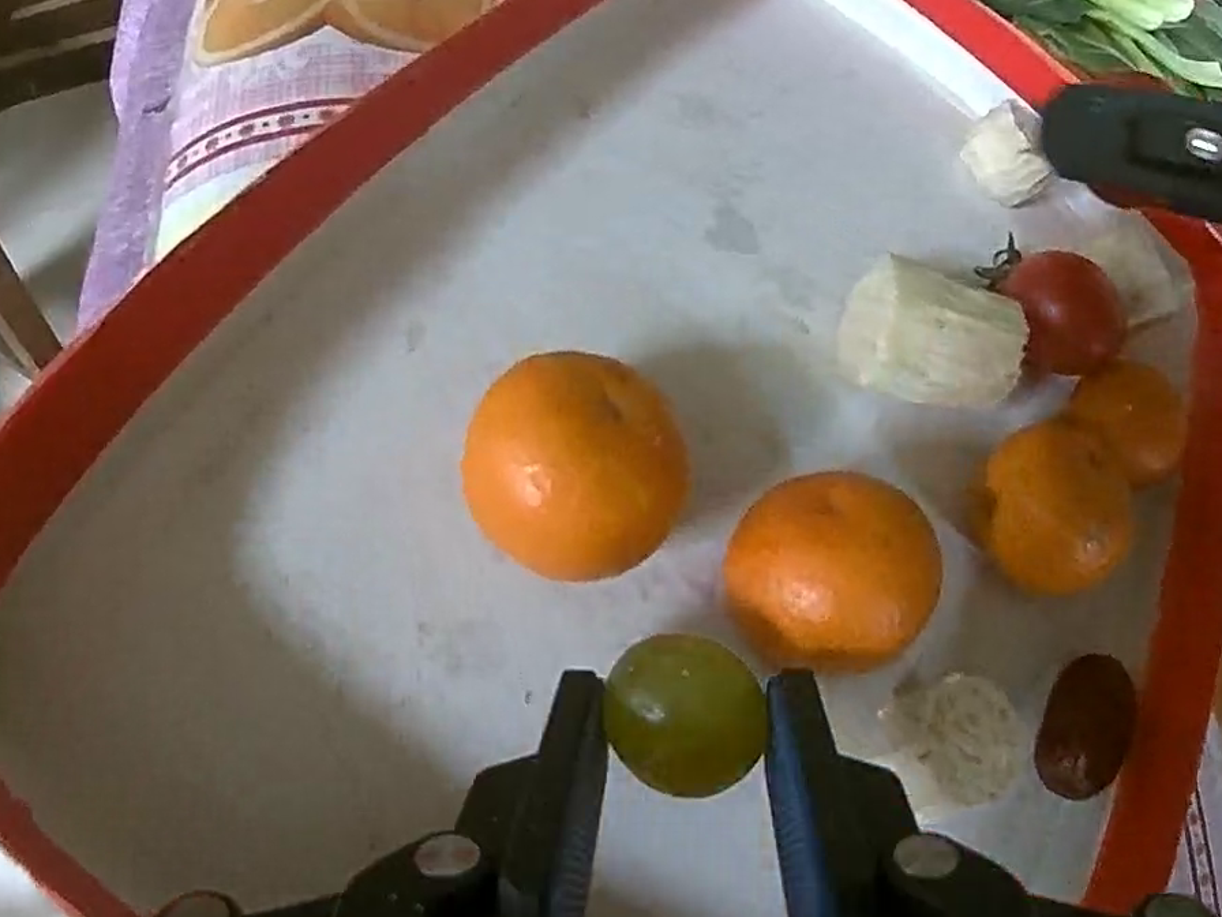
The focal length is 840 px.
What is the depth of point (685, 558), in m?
0.150
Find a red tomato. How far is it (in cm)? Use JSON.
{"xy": [1069, 299], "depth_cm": 17.9}
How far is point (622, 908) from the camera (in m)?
0.123
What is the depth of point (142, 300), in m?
0.105
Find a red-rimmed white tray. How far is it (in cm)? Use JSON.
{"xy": [205, 625], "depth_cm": 11.4}
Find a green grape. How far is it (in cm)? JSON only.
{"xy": [682, 706], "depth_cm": 11.1}
